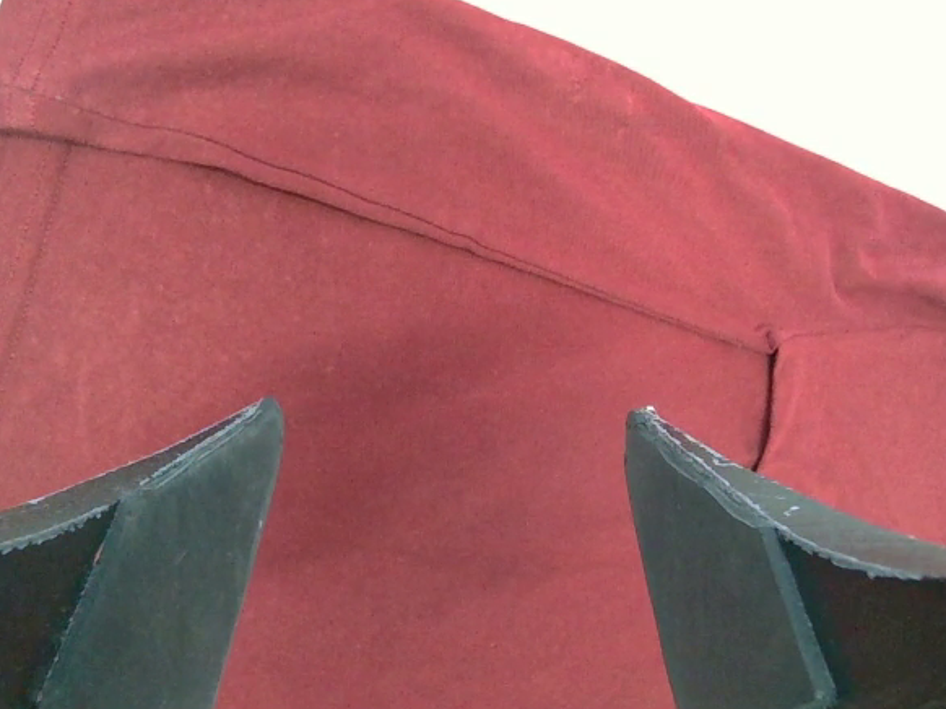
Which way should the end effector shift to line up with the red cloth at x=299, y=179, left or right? Left.
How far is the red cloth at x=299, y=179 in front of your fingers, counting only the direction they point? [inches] 5.3 inches.
